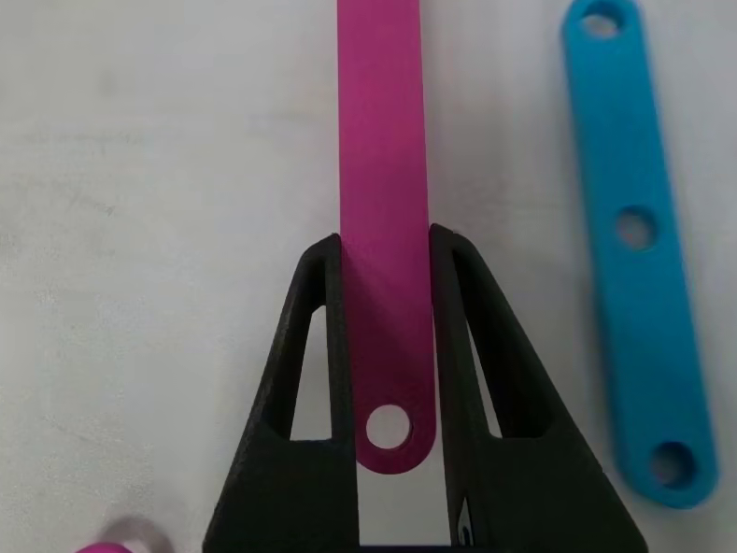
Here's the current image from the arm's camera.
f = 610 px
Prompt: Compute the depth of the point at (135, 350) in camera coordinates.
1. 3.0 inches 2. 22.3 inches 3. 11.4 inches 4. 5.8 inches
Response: 4

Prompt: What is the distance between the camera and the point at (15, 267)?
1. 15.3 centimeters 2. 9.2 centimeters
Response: 1

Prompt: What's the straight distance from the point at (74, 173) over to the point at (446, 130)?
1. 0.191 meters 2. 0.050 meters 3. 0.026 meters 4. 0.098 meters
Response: 4

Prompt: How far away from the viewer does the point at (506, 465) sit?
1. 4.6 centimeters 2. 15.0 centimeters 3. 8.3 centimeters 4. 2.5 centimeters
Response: 3

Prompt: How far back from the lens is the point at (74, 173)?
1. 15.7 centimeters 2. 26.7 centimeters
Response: 1

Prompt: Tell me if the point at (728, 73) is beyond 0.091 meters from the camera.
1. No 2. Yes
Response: 2

